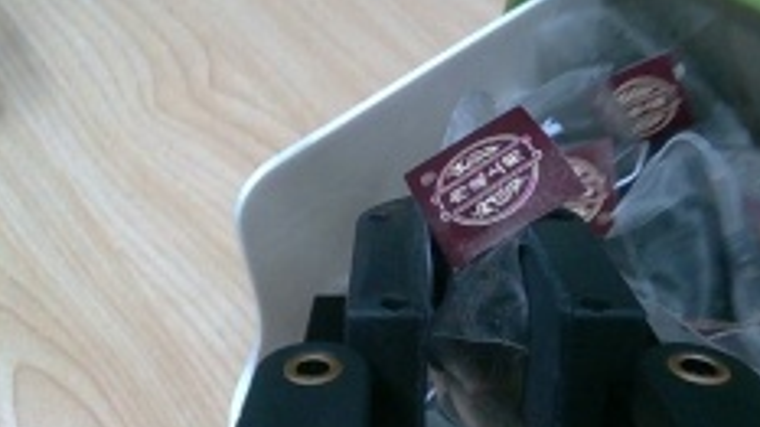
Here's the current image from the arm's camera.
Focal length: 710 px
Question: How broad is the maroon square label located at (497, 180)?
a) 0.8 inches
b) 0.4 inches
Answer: a)

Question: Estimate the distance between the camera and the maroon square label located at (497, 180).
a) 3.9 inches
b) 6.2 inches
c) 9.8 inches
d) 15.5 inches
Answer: a)

